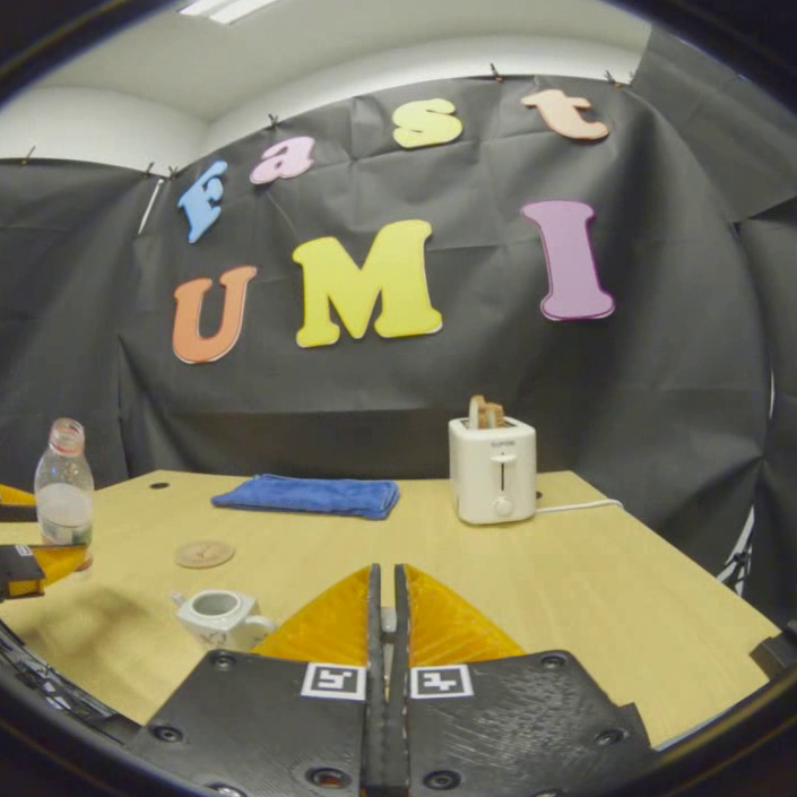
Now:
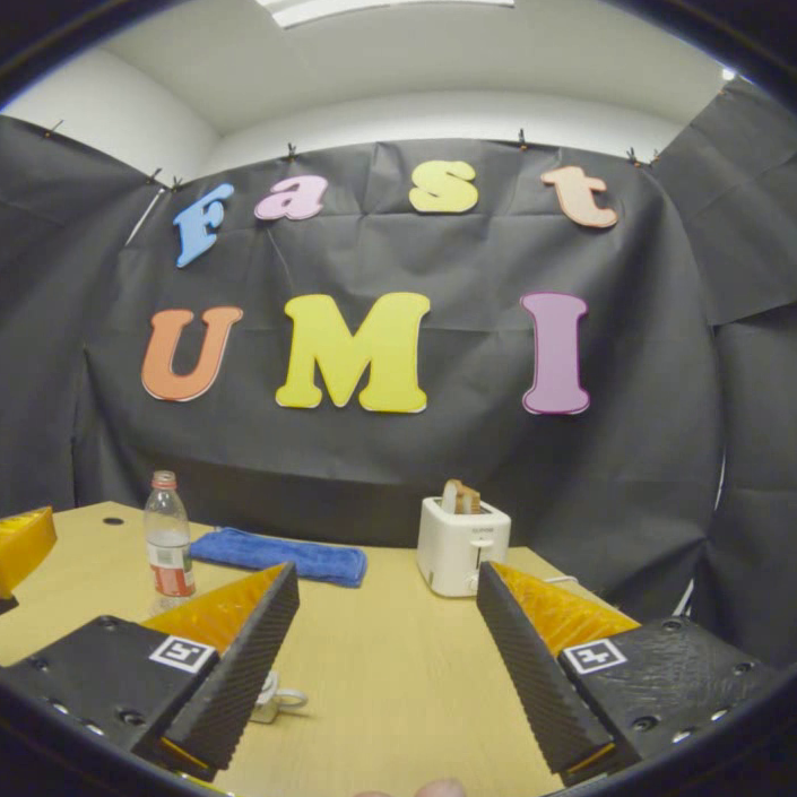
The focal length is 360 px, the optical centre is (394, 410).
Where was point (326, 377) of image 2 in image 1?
[340, 312]
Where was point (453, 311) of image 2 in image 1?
[456, 231]
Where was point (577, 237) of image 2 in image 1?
[570, 150]
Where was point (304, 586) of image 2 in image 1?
[330, 522]
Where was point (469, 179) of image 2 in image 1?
[450, 112]
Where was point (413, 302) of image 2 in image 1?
[414, 228]
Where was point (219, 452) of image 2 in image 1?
[252, 403]
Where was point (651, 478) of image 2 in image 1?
[695, 388]
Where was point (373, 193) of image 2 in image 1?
[359, 141]
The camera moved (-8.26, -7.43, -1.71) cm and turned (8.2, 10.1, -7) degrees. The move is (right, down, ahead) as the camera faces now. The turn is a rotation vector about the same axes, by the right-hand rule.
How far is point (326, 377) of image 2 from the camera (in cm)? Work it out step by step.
Same point in image 1: (340, 312)
Lens distortion: too large to triangulate
Depth by eye ~ 83.6 cm
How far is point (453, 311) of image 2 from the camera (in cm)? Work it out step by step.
Same point in image 1: (456, 231)
Lens distortion: too large to triangulate
Depth by eye ~ 80.4 cm
